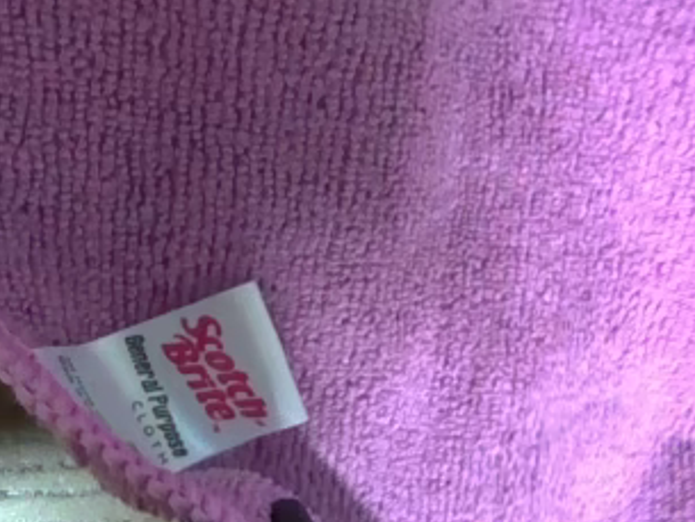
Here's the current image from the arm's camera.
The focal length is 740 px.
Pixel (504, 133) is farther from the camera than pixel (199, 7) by 1 inch.
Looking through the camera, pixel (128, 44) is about 4 inches away.
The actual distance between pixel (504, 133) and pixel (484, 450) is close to 2 inches.
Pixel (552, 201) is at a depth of 5 inches.
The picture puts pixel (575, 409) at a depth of 5 inches.
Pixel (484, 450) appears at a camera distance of 5 inches.
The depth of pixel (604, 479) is 6 inches.
